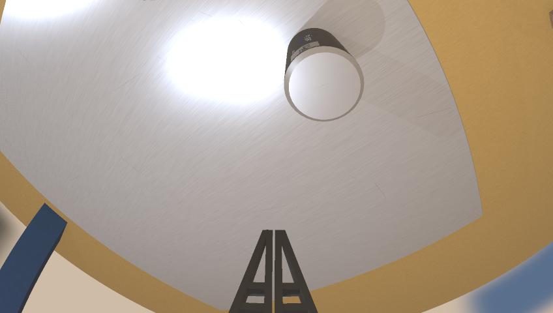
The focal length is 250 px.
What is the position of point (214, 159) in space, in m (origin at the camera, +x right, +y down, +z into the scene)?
(-0.099, 0.005, 0.399)

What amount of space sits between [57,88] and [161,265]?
0.557 metres

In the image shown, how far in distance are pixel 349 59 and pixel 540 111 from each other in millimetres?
1912

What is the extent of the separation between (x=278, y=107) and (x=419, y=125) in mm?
213

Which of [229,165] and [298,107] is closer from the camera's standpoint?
[298,107]

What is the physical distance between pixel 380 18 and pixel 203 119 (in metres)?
0.276

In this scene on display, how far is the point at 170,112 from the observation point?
352mm

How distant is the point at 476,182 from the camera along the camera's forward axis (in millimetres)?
395

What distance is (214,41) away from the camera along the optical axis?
0.944ft

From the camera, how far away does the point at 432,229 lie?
483 mm

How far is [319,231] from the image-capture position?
494 millimetres

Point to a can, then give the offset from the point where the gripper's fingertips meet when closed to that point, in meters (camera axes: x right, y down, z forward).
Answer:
[321,76], offset (0.036, -0.092, 0.092)

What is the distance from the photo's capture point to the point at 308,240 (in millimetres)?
515

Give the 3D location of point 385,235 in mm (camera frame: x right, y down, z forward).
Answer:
(236, 170, 495)

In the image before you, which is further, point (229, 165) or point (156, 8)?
point (229, 165)

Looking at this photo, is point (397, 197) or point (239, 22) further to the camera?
point (397, 197)

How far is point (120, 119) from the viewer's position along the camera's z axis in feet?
1.188

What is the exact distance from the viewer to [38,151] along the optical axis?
42.4 cm
